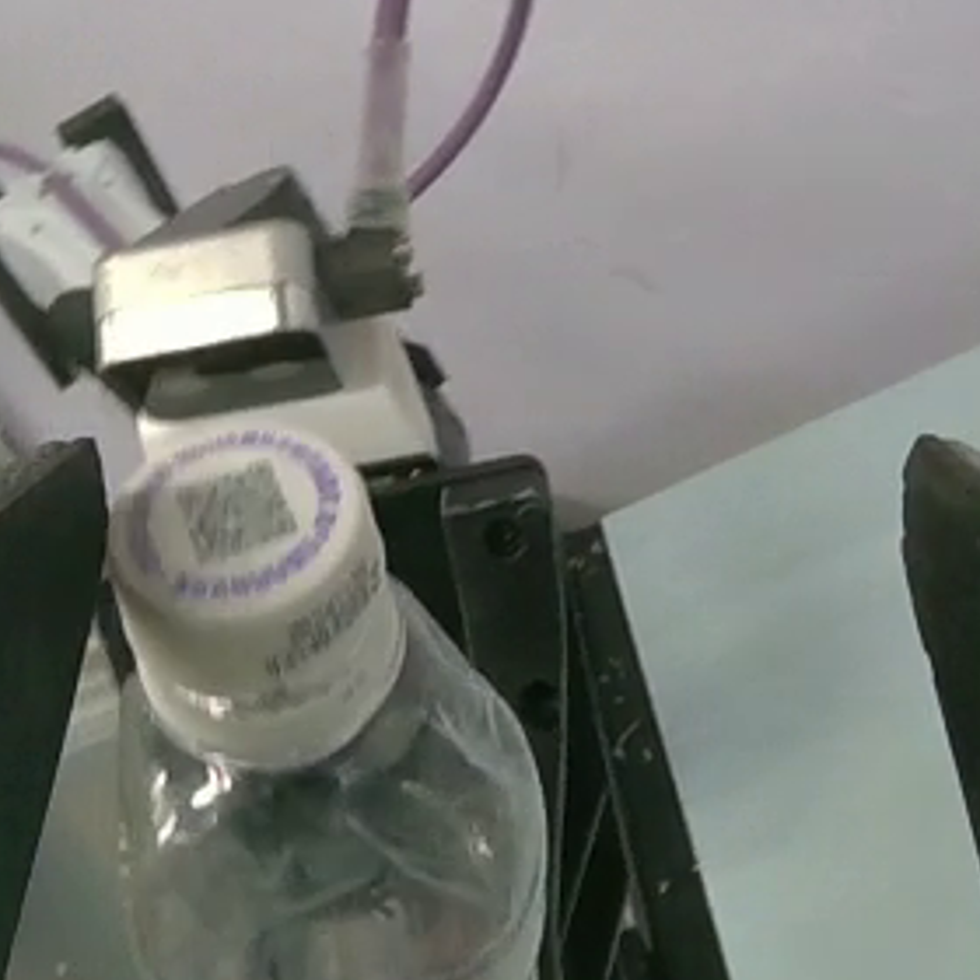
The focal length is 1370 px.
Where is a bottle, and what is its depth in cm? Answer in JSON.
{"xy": [330, 778], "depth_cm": 16.3}
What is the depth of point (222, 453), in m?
0.16
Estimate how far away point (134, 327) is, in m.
0.26
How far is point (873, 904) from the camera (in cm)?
56.8
